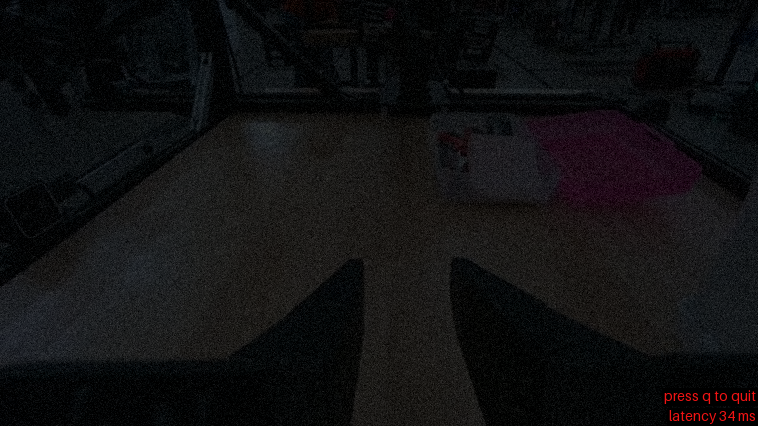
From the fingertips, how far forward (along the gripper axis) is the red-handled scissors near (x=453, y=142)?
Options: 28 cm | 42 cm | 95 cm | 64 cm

42 cm

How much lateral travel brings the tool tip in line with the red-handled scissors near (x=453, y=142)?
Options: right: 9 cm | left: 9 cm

right: 9 cm

